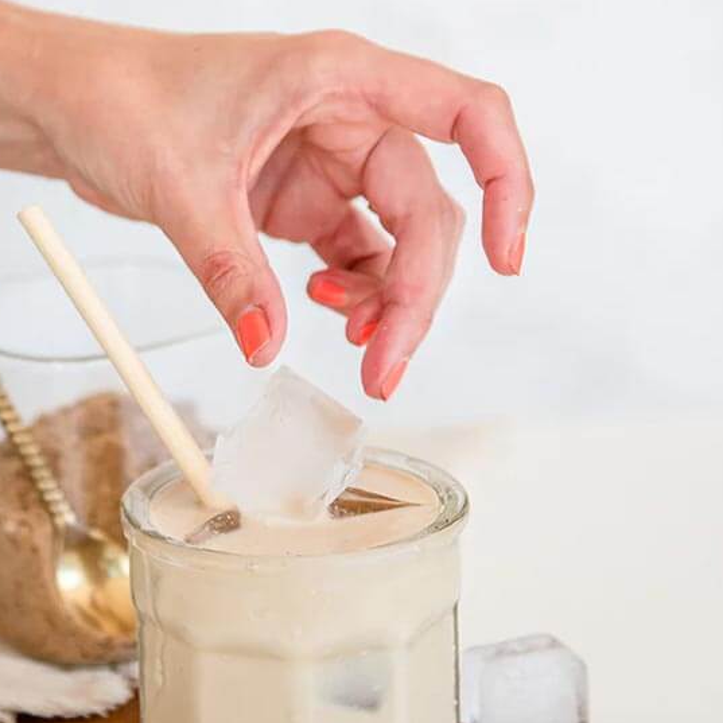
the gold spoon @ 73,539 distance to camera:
69 centimetres
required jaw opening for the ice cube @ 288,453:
3 centimetres
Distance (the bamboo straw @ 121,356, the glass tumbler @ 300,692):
9 centimetres
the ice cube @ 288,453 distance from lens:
58 centimetres
